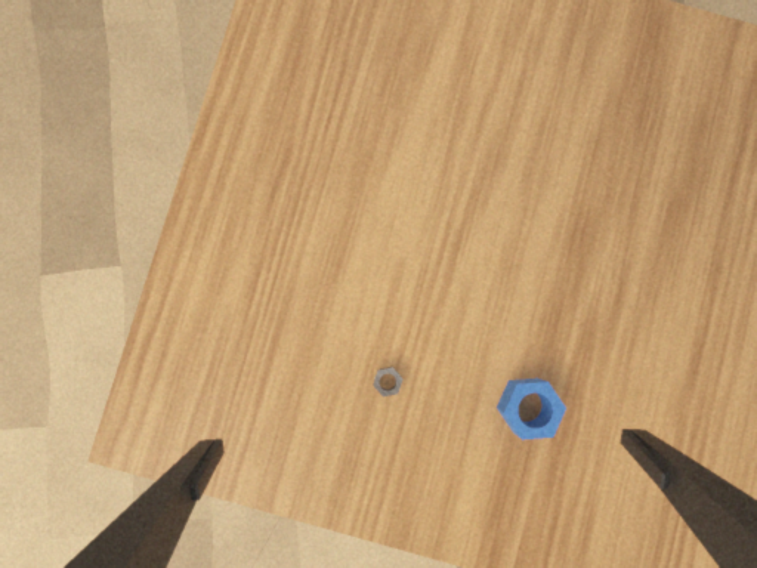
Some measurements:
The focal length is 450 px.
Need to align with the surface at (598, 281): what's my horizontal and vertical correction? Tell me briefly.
Roughly 10.2 centimetres to the right and 0.7 centimetres up.
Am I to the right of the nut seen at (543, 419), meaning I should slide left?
No
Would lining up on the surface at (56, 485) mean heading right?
No
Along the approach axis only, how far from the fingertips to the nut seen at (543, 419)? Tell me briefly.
About 9.5 centimetres, forward only.
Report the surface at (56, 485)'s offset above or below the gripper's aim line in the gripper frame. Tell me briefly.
Around 8.5 centimetres down, I think.
